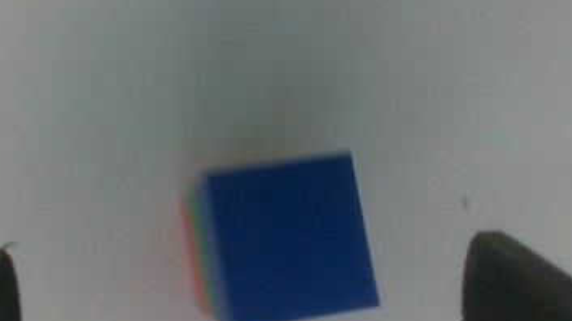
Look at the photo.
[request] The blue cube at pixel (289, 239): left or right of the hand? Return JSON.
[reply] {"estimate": "right"}
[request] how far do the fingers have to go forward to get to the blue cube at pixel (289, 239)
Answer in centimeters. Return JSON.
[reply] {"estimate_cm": 11.4}
